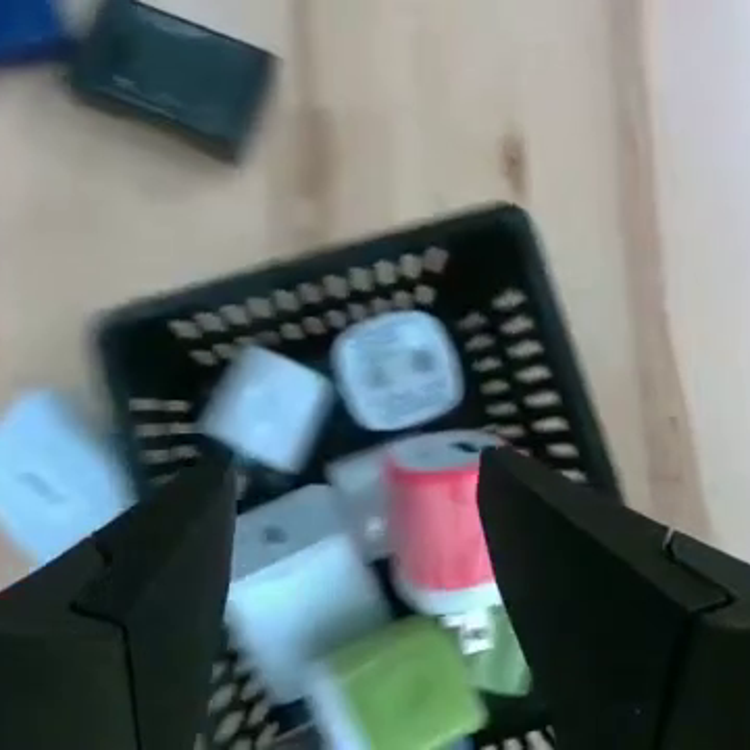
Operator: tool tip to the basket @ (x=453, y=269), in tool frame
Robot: Right: 2.8 cm, up: 1.7 cm and forward: 8.9 cm
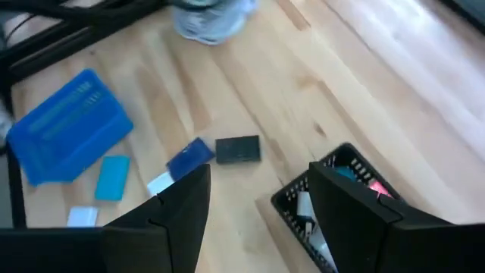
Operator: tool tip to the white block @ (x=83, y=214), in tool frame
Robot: Left: 23.1 cm, down: 16.6 cm and forward: 18.4 cm
